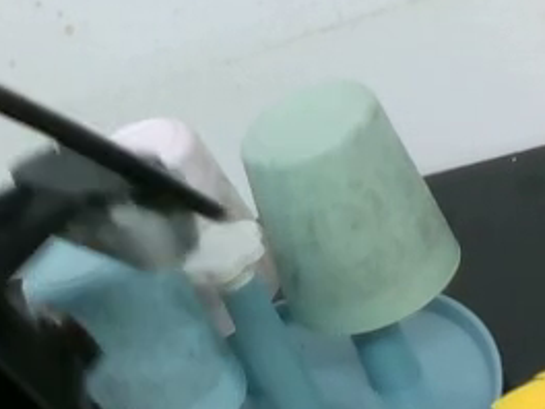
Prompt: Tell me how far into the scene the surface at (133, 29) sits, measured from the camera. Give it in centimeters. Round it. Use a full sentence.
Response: The surface at (133, 29) appears at a camera distance of 67 cm.

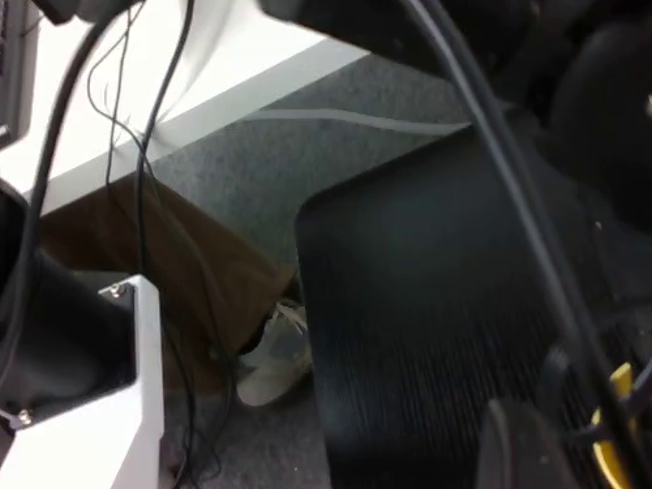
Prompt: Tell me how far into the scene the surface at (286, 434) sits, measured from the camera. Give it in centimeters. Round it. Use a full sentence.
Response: The surface at (286, 434) appears at a camera distance of 126 cm.

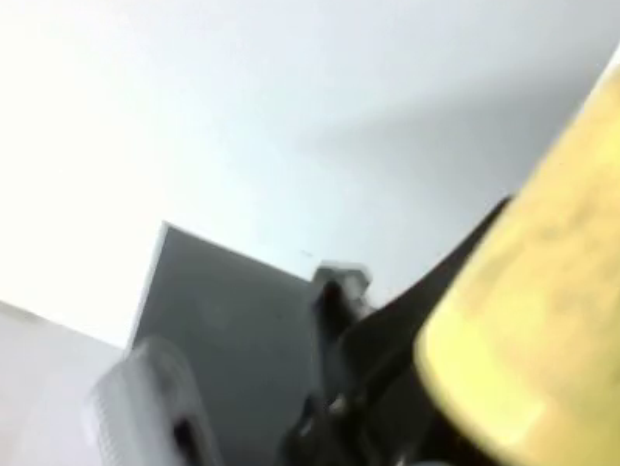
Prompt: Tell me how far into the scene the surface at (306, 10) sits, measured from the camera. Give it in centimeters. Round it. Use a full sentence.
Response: The surface at (306, 10) appears at a camera distance of 130 cm.

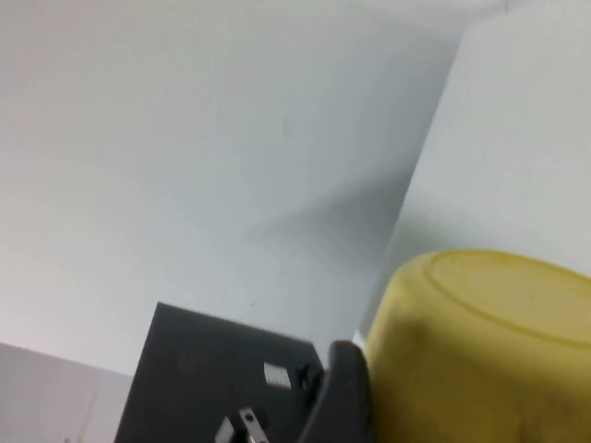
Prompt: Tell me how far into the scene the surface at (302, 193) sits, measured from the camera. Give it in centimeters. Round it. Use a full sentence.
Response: The surface at (302, 193) appears at a camera distance of 129 cm.

